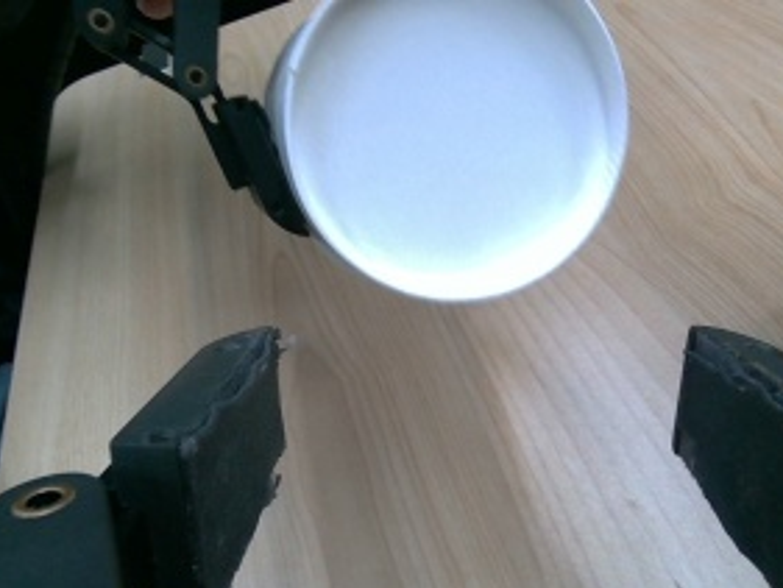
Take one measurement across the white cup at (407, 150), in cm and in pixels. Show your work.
Real span: about 8.4 cm
Edges: (282, 150), (625, 150)
Span in the image = 625 - 282 = 343 px
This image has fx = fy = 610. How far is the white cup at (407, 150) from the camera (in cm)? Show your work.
Depth = focal length * real span / span in the image = 610 * 8.4 / 343 = 14.9 cm
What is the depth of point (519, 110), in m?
0.15
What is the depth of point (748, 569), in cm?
16.0
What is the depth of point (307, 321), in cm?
24.5
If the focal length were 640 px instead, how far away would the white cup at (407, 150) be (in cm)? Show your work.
Depth = focal length * real span / span in the image = 640 * 8.4 / 343 = 15.7 cm
